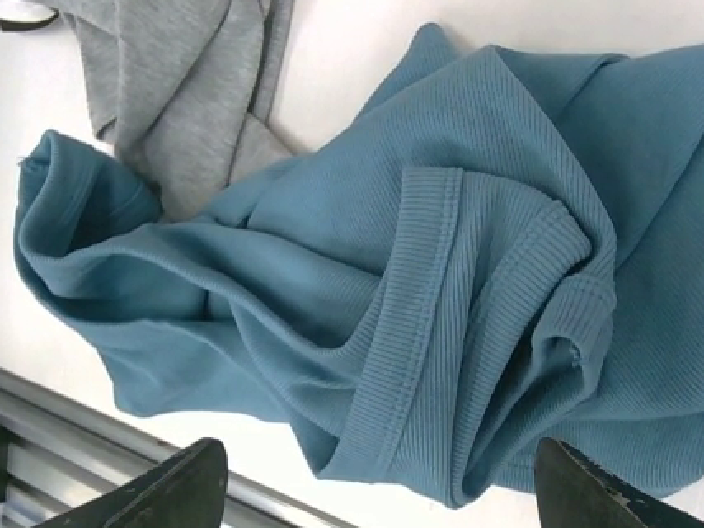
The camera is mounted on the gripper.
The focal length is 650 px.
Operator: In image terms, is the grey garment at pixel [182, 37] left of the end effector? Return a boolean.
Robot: true
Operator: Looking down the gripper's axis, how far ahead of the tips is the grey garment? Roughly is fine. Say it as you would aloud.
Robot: seven inches
